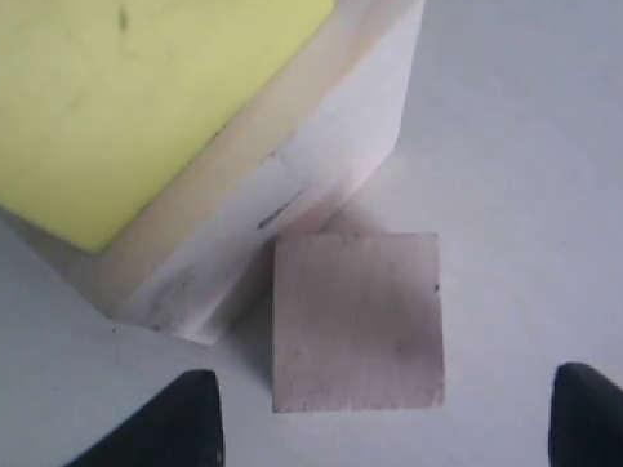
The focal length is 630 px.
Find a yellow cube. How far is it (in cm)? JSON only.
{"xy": [112, 61], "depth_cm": 7.4}
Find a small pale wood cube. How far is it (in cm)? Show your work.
Pixel: (359, 336)
Edge pixels: (358, 235), (358, 409)
Size in the image = 409 − 235 = 174 px
Real size ≈ 3.9 cm
Depth = focal length × real size ÷ size in the image = 630 × 3.9 ÷ 174 = 14.1 cm
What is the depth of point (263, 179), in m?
0.12
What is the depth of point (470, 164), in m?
0.19
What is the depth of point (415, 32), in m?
0.13
